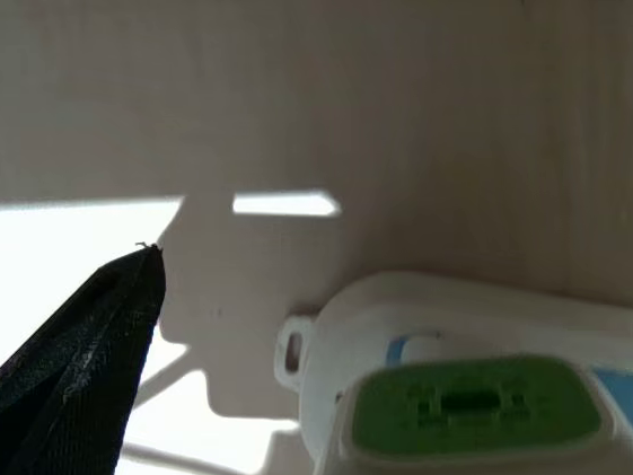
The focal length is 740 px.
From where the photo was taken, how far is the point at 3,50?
0.19 metres

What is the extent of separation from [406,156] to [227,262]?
0.05 meters

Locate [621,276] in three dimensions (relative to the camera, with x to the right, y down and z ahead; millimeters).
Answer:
(78, 10, 181)

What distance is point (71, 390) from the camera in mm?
85

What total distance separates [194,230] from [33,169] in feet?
0.14

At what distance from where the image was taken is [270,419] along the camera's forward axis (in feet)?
0.65

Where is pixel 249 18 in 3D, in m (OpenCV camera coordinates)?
(-0.015, -0.051, 0.180)

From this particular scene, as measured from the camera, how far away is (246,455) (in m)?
0.20

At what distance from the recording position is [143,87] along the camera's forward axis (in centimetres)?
18.5

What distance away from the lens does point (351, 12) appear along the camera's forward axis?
0.18 m

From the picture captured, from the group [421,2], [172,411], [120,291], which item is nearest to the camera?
[120,291]

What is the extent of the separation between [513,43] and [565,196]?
0.127 ft

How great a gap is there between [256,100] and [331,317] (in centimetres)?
5.6

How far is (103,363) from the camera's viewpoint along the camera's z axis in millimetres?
93

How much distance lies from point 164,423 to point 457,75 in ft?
0.39

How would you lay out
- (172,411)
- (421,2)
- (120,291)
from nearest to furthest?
1. (120,291)
2. (421,2)
3. (172,411)

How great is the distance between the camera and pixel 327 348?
184 millimetres

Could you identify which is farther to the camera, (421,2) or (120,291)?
(421,2)

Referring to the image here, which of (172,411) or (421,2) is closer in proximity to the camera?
(421,2)

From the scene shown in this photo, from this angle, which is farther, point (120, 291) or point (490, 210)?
point (490, 210)

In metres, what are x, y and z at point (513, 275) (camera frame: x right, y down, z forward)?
(0.050, 0.010, 0.184)

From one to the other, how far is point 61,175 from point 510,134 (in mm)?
111

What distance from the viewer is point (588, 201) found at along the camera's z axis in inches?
7.05
